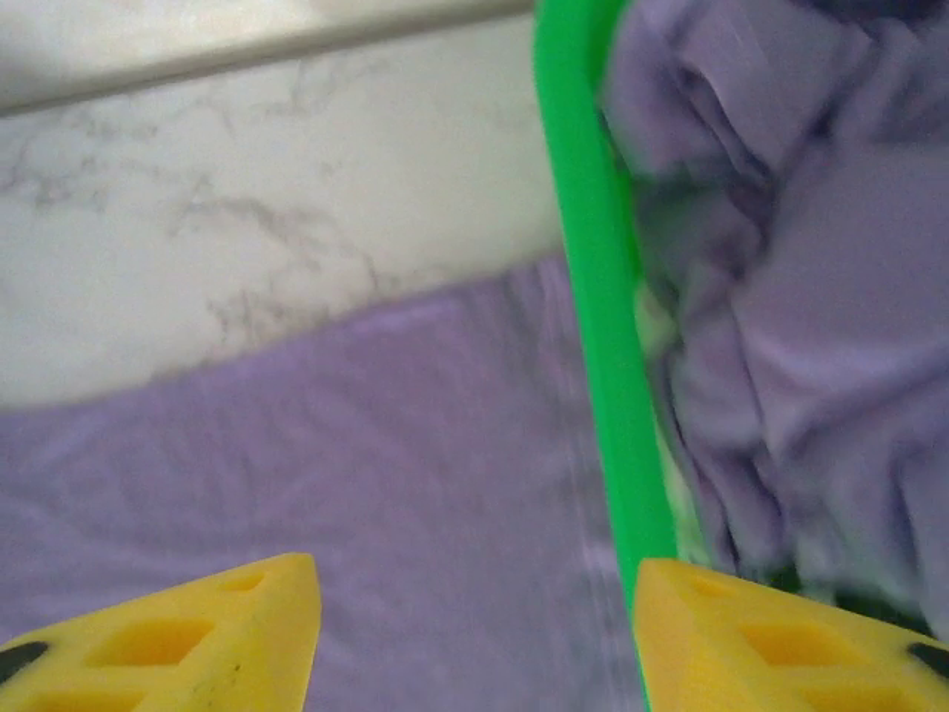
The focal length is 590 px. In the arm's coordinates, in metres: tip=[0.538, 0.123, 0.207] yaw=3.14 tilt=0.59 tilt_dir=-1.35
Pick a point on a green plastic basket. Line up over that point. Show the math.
Green plastic basket: pixel (574, 28)
Going straight down, the gripper lands at: (537, 491)
Offset right in the picture ≈ 0.020 m
Offset up in the picture ≈ 0.161 m
Picture right, in the arm's axes = (cos(yaw), sin(yaw)) = (cos(3.14), sin(3.14)) = (-1.000, 0.002)
Picture up, in the arm's axes = (-sin(yaw), cos(yaw)) = (-0.002, -1.000)
Move = offset right × picture right + offset up × picture up = 0.020 × (-1.000, 0.002) + 0.161 × (-0.002, -1.000) = (-0.020, -0.161) m
Target = tip + move = (0.538, 0.123) + (-0.020, -0.161) = (0.518, -0.038) m
Distance to move = √((-0.020)² + (-0.161)²) = 0.162 m
Lined up to begin with (within 0.02 m)? 0.162 ≥ 0.02, so no
